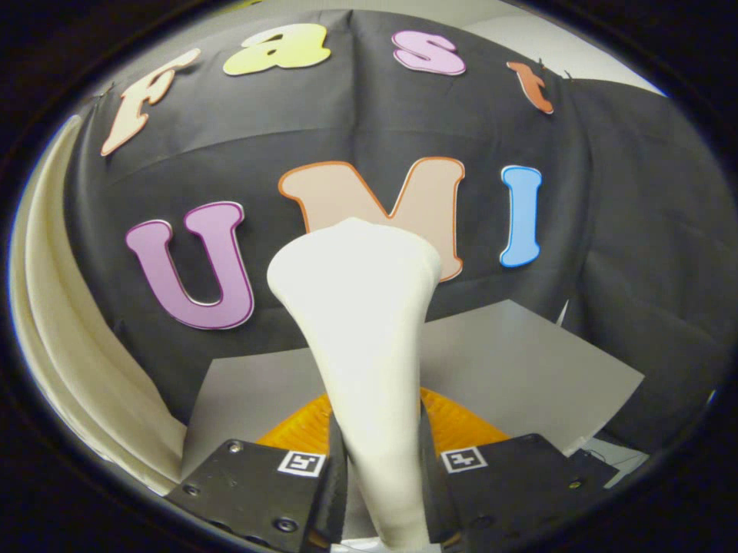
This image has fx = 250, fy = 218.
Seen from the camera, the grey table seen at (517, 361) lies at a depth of 30.2 centimeters.
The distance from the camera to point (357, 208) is 41.7 centimeters.
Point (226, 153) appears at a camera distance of 32.8 centimeters.
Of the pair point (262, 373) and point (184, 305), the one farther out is point (184, 305).
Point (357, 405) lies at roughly 9.3 centimeters from the camera.
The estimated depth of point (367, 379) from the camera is 9.5 centimeters.
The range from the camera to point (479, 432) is 7.7 centimeters.
